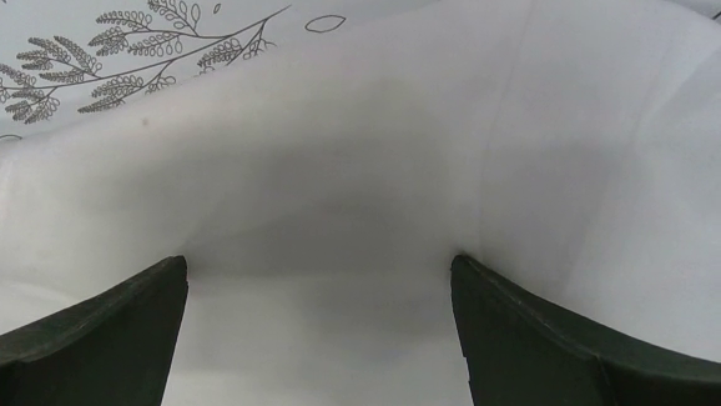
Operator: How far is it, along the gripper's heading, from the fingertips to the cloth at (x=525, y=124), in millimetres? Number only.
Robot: 25
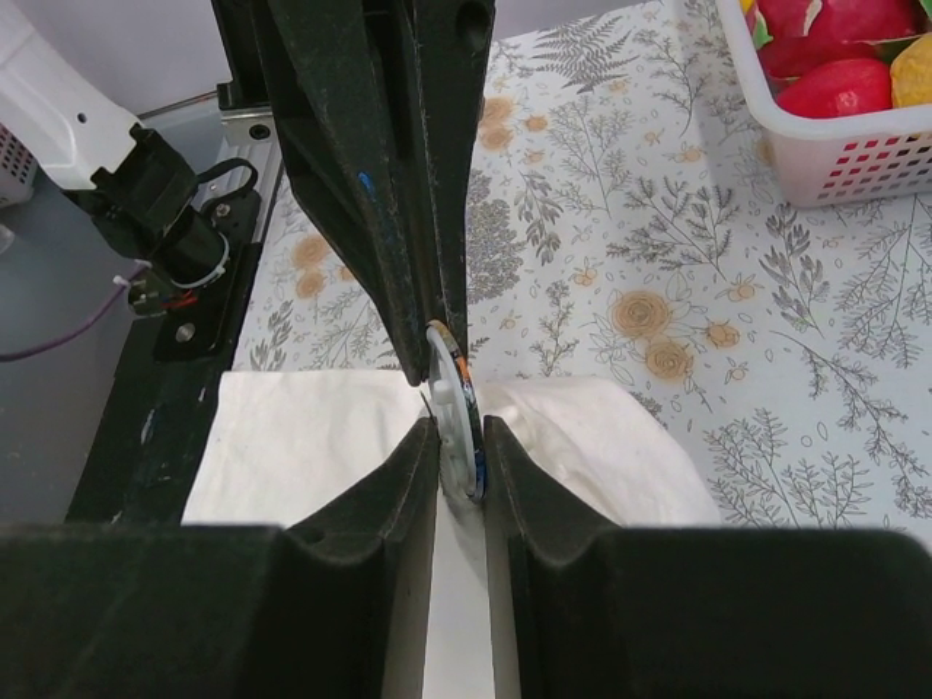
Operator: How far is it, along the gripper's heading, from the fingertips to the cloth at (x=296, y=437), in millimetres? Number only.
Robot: 146
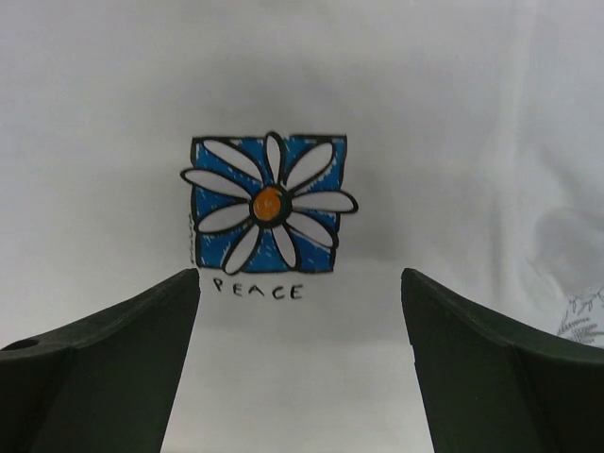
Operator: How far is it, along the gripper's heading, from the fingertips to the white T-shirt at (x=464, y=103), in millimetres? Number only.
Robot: 66
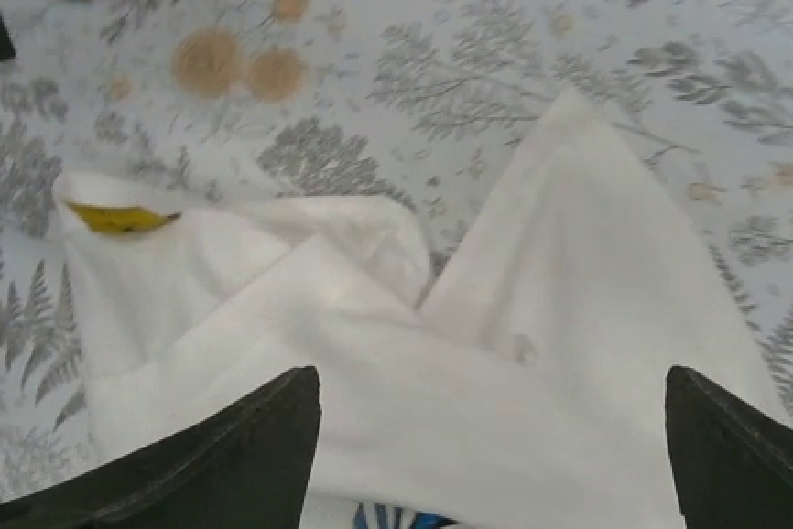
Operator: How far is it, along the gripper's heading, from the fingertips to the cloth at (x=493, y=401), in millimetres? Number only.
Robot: 66
